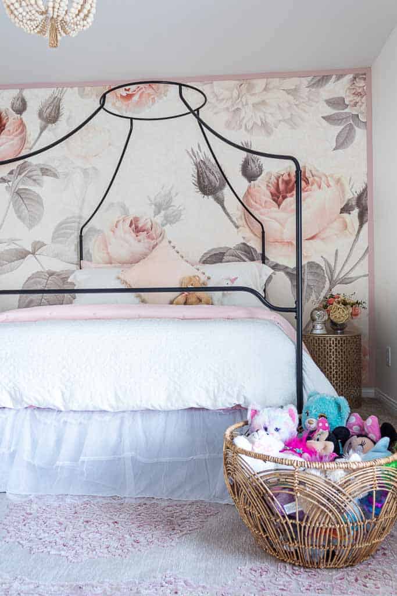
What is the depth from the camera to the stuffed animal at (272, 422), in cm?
180.9
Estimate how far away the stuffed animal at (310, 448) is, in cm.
169.9
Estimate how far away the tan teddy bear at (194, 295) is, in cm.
330.7
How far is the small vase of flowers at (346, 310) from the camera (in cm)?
358.4
